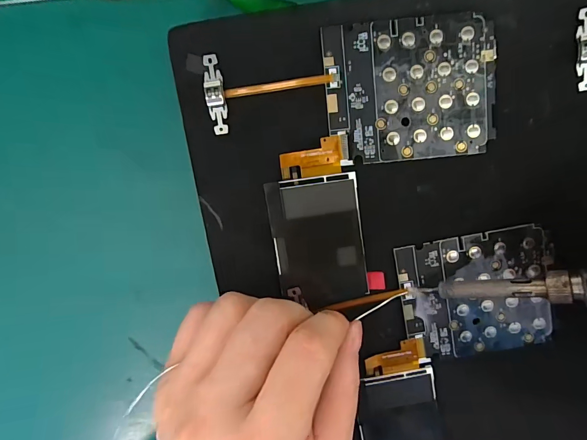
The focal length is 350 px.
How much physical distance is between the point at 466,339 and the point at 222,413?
123 mm

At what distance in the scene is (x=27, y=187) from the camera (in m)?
0.38

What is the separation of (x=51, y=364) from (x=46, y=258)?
0.13 meters

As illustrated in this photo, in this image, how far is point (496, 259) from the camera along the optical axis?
165mm

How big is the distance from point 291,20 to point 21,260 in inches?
15.24

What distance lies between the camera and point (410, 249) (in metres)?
0.17

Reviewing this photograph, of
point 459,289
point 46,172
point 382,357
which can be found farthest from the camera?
point 46,172

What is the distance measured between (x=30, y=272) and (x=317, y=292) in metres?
0.38

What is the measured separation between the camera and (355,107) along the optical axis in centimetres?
15.9

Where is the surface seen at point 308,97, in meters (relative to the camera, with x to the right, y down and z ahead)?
(0.007, -0.056, 0.160)

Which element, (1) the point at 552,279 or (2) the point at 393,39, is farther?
(2) the point at 393,39

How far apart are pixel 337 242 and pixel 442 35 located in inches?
4.13

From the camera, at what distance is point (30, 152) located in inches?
14.97

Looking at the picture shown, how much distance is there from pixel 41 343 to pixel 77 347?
0.142ft

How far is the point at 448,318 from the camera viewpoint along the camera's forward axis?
171 millimetres

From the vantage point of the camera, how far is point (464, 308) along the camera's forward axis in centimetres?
17.0

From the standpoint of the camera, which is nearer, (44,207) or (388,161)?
(388,161)

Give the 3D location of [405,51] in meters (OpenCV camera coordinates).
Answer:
(0.051, -0.076, 0.154)

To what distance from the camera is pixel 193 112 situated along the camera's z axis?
167 millimetres

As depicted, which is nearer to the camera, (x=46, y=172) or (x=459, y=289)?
(x=459, y=289)

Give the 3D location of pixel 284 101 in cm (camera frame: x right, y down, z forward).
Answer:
(-0.3, -5.4, 16.1)

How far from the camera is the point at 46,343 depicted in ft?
1.41

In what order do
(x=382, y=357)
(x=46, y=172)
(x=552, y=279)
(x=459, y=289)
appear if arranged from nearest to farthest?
(x=552, y=279) < (x=459, y=289) < (x=382, y=357) < (x=46, y=172)
